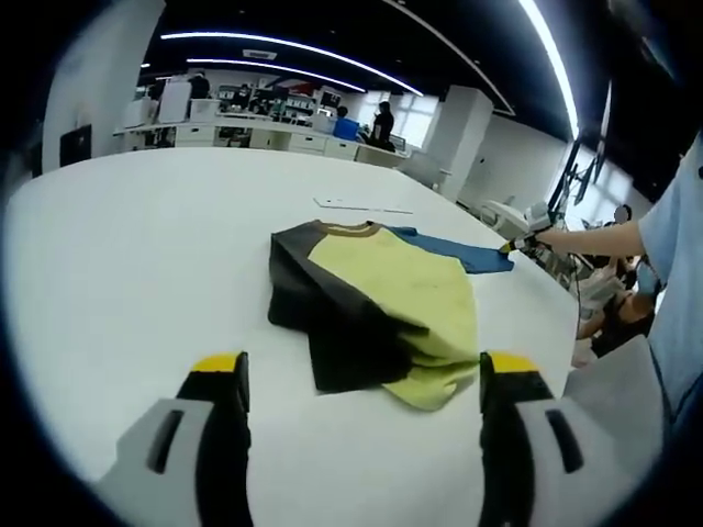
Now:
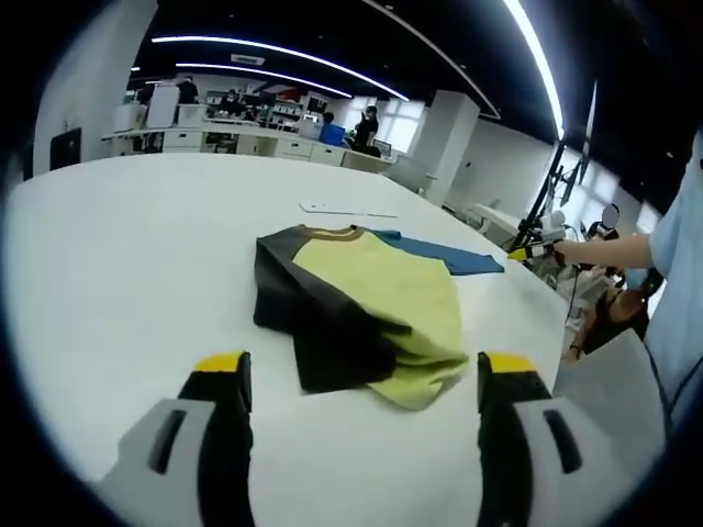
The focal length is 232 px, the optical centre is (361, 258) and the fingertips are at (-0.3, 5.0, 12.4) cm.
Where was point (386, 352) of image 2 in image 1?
[402, 353]
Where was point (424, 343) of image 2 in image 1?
[441, 344]
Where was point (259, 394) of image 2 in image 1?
[272, 394]
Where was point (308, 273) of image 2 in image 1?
[324, 271]
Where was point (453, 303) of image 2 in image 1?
[469, 303]
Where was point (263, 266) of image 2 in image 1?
[278, 262]
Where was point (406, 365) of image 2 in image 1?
[422, 366]
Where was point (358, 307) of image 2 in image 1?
[376, 307]
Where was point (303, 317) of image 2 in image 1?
[319, 316]
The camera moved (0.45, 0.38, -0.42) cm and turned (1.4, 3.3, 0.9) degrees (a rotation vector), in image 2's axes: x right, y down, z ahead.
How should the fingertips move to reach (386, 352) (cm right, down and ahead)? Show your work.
Same point in image 1: (402, 353)
Lens distortion: small
With the camera's turn undone = (402, 353) rotated by (-1.4, -3.3, -0.9) degrees = (390, 358)
Shift in y = 358 − 352 = 6 px, too small to triangulate
Depth by eye ≈ 21.1 cm
Right of the camera ≈ 2.4 cm
Down from the camera ≈ 9.2 cm
From the fingertips = (right, down, depth) − fingertips = (2.4, 9.2, 21.1) − (-0.3, 5.0, 12.4) = (2.7, 4.2, 8.7) cm
Between the fingers? no
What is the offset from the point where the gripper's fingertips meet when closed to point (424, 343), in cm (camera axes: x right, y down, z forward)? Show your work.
Same point in image 1: (441, 344)
Lens distortion: small
With the camera's turn undone = (441, 344) rotated by (-1.4, -3.3, -0.9) degrees = (428, 348)
Shift in y = 348 − 343 = 5 px, too small to triangulate
Depth by eye ≈ 20.1 cm
Right of the camera ≈ 5.9 cm
Down from the camera ≈ 8.0 cm
From the fingertips = (right, down, depth) − fingertips = (5.9, 8.0, 20.1) − (-0.3, 5.0, 12.4) = (6.2, 3.0, 7.7) cm
Between the fingers? no
